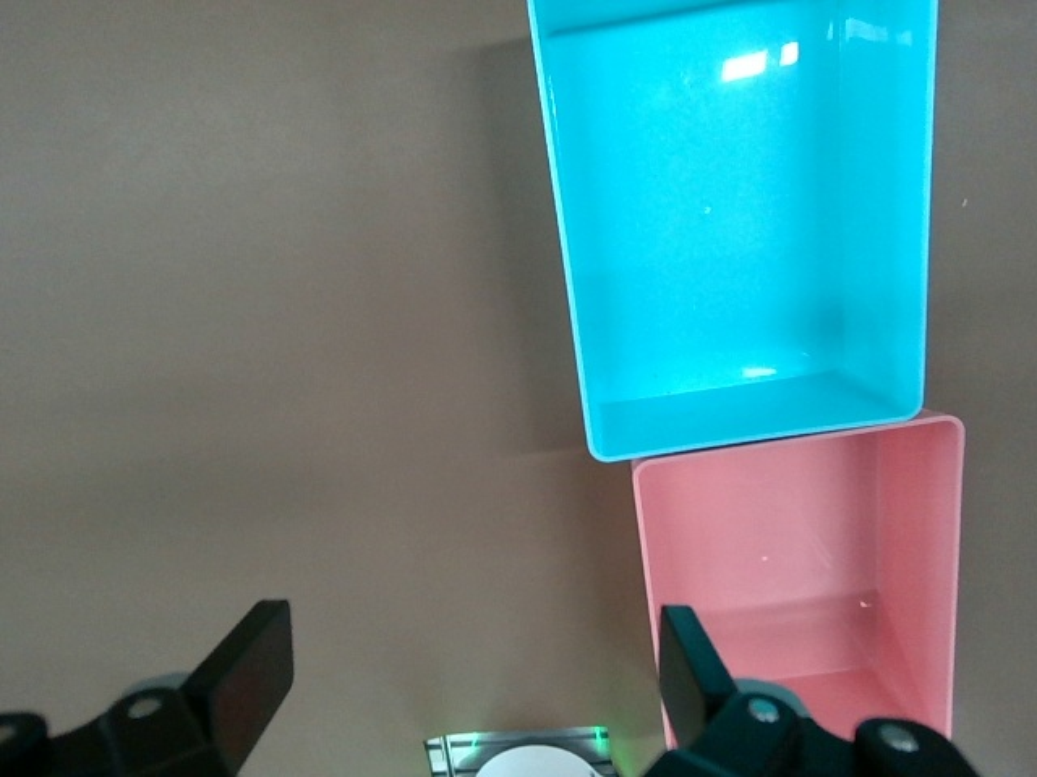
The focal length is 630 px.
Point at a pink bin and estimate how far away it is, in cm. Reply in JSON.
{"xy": [807, 549], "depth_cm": 59.1}
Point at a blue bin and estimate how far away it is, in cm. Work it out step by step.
Position in the image: (739, 144)
Opposite edges: (559, 230), (927, 230)
Size in the image = 927 − 559 = 368 px
True size ≈ 25.9 cm
Distance = focal length × true size / size in the image = 630 × 25.9 / 368 = 44.3 cm
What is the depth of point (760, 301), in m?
0.526
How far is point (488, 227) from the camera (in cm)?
51.3
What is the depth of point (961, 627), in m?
0.615
